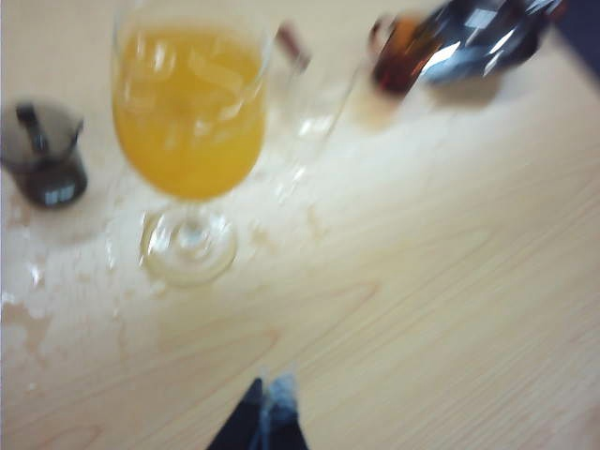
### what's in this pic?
A blurry view of a light wood-grain table with a stemmed glass of orange liquid, a small dark cup and a few other items near the top.

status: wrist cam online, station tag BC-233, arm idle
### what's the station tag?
BC-233

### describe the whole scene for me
A light wood-grain surface fills most of the blurred view, with what look like wet spots or spills on the left side. A stemmed glass of orange liquid stands at upper left, with a small dark cup to its left and shiny dark and amber items at the top right. A dark gripper tip pokes in at the bottom edge.

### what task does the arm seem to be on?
It isn't clear, but it may be handling or pouring drinks, as the gripper is empty-looking and near a filled glass.

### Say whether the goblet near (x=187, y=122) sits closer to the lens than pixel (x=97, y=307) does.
Yes.

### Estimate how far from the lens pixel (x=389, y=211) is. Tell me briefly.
42.3 centimetres, roughly.

